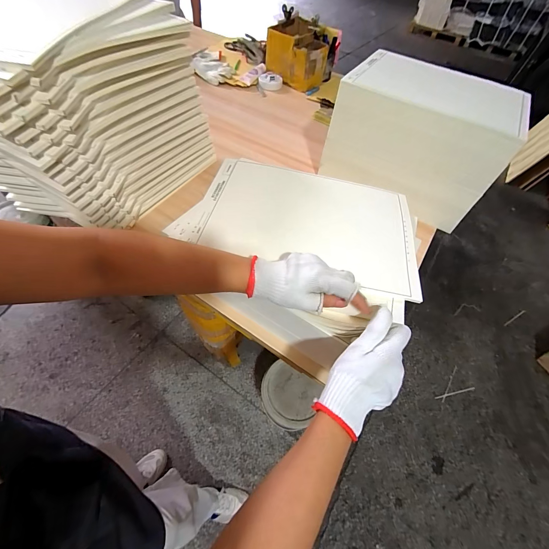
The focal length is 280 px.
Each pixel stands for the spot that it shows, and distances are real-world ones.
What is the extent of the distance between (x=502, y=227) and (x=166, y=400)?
2.33 m

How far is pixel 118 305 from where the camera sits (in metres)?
1.43

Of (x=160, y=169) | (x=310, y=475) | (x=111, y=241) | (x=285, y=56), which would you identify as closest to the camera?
(x=310, y=475)

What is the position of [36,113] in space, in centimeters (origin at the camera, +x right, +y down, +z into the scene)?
(-32.7, -22.1, 37.7)

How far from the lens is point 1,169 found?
1.696 ft

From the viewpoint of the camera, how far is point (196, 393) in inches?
47.67

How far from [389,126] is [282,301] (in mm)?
499

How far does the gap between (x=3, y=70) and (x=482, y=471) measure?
5.685ft

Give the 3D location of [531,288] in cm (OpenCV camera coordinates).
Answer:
(151.5, 8.3, 161.9)

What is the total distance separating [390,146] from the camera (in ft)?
2.09

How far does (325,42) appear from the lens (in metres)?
1.07

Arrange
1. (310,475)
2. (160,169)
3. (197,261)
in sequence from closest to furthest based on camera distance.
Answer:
(310,475) → (197,261) → (160,169)

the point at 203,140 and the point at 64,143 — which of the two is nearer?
the point at 64,143

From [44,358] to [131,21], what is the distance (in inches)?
54.10

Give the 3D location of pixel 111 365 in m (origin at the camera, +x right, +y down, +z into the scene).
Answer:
(-0.747, 0.415, 1.257)

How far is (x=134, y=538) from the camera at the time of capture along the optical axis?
1.628ft

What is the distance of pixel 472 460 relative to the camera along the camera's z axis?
1.12 m

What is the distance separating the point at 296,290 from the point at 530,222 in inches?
96.59

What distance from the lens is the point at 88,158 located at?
46.8 cm

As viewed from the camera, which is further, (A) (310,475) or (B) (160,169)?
(B) (160,169)

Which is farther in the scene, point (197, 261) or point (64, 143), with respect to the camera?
point (64, 143)

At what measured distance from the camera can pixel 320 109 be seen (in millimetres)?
1003

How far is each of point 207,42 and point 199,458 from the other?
1.80 metres
